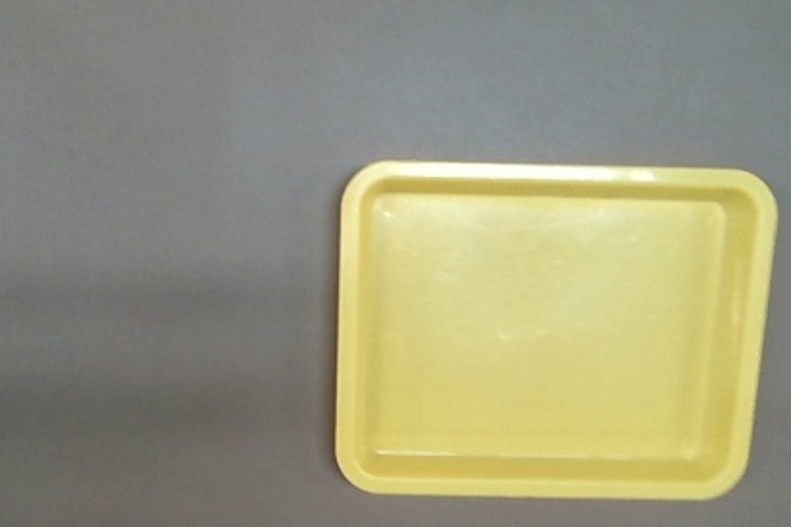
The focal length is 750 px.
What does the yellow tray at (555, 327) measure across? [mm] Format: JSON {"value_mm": 336}
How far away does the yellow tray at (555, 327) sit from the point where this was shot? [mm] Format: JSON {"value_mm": 607}
